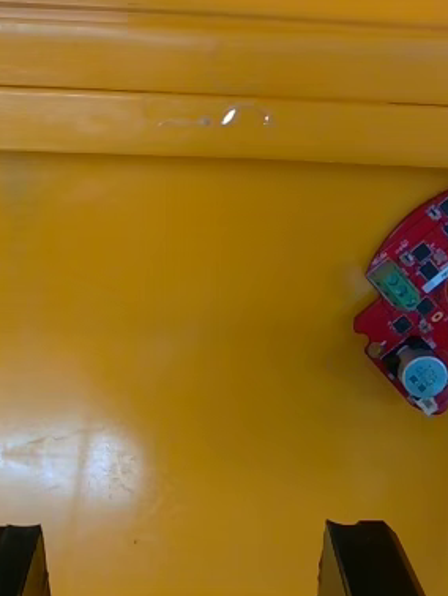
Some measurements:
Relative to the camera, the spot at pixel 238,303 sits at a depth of 24 centimetres.
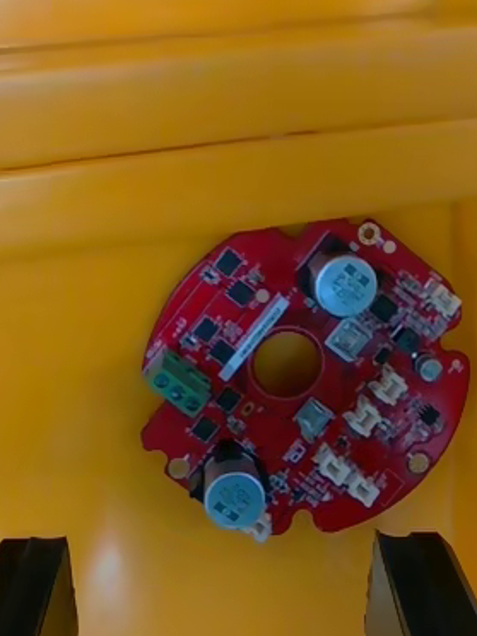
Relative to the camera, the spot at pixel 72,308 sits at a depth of 18 centimetres.
